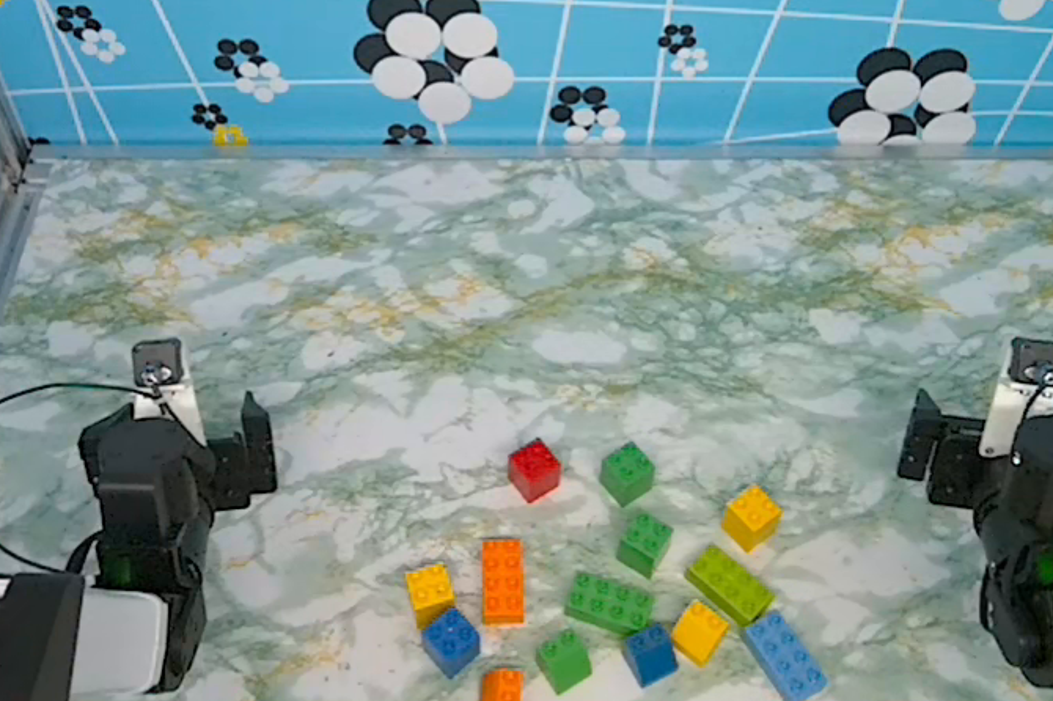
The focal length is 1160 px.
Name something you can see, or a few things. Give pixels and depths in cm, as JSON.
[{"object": "small blue lego brick", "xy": [651, 657], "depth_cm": 87.8}, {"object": "small orange lego brick", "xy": [500, 700], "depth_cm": 84.7}, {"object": "small green lego brick", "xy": [565, 657], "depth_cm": 87.2}, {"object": "green long lego brick", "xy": [599, 601], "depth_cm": 90.1}, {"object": "orange long lego brick", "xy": [500, 561], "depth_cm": 92.3}, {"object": "yellow lego brick", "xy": [700, 632], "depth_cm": 88.1}]
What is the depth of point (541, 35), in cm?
116.6
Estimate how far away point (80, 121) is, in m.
1.24
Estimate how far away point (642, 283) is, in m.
1.13
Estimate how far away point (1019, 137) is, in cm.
125.2
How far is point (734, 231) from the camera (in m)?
1.17
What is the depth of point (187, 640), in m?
0.72
